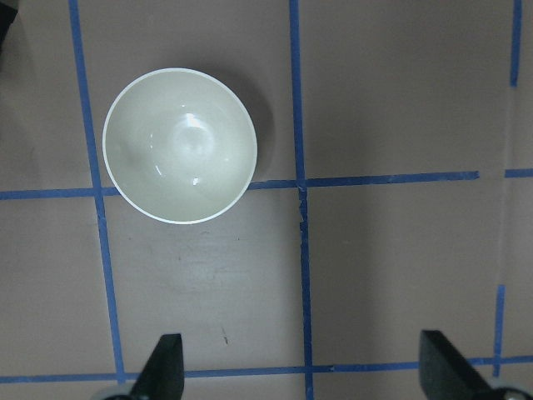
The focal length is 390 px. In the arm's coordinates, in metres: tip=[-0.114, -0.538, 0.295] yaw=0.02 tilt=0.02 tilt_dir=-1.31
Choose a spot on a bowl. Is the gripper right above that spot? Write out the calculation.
Bowl: pixel (180, 142)
Spot straight below the gripper: (279, 215)
Offset right in the image ≈ -0.113 m
Offset up in the image ≈ 0.090 m
Image right, in the arm's axes = (cos(yaw), sin(yaw)) = (cos(0.02), sin(0.02)) = (1.000, 0.020)
Image up, in the arm's axes = (-sin(yaw), cos(yaw)) = (-0.020, 1.000)
Move = offset right × image right + offset up × image up = -0.113 × (1.000, 0.020) + 0.090 × (-0.020, 1.000) = (-0.115, 0.088) m
Target = tip + move = (-0.114, -0.538) + (-0.115, 0.088) = (-0.229, -0.450) m
Length of the move = √((-0.115)² + 0.088²) = 0.145 m
Lined up (within 0.02 m)? 0.145 ≥ 0.02, so no
